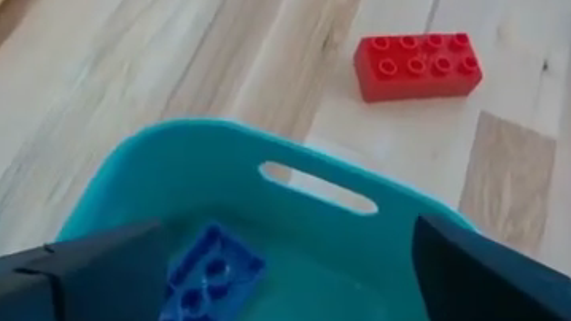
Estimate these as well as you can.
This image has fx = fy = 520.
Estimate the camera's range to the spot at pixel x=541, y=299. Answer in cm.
About 7.1 centimeters.
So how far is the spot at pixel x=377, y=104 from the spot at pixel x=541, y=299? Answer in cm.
About 22.7 centimeters.
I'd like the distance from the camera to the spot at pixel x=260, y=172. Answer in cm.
Somewhere near 19.4 centimeters.
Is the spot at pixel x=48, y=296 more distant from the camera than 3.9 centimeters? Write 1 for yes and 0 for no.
1
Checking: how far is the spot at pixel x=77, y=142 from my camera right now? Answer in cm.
Approximately 24.8 centimeters.
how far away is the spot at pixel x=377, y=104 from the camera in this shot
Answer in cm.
29.2 centimeters or so.
